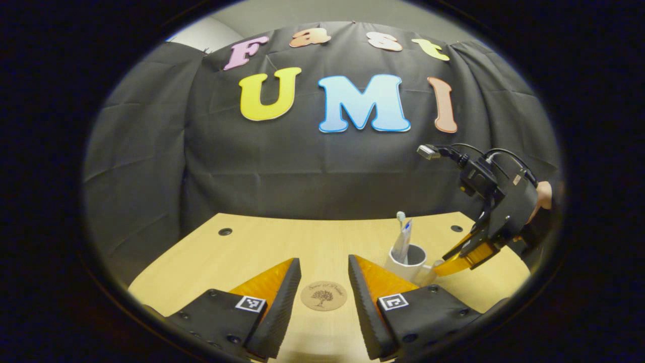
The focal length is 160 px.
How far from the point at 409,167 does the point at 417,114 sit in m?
0.335

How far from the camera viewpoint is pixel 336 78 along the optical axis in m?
0.664

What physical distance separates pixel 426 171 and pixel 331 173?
492 millimetres

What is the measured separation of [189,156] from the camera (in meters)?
0.787

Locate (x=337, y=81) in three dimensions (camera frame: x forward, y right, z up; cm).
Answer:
(66.7, 7.5, 61.4)

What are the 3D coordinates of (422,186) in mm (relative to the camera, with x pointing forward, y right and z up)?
(721, 513, 2)

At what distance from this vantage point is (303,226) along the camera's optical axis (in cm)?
64.5

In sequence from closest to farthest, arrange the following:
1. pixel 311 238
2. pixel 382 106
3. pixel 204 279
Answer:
1. pixel 204 279
2. pixel 311 238
3. pixel 382 106

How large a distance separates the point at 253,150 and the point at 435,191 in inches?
39.04

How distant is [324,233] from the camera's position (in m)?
0.584

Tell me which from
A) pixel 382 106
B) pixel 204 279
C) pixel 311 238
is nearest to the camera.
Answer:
pixel 204 279

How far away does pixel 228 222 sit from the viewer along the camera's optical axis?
64.1 centimetres

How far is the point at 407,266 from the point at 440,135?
0.795m

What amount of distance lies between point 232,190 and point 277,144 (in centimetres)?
38.7

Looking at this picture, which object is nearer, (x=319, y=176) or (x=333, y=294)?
(x=333, y=294)

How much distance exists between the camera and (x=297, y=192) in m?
0.771

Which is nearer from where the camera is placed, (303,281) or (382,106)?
(303,281)

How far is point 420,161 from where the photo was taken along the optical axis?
2.303 feet

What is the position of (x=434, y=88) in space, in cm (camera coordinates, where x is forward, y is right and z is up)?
(60.7, 65.8, 66.1)

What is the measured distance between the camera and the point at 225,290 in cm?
26.2

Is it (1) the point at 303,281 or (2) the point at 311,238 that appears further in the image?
(2) the point at 311,238

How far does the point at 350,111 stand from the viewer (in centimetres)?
69.2

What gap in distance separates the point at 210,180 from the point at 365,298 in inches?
40.11
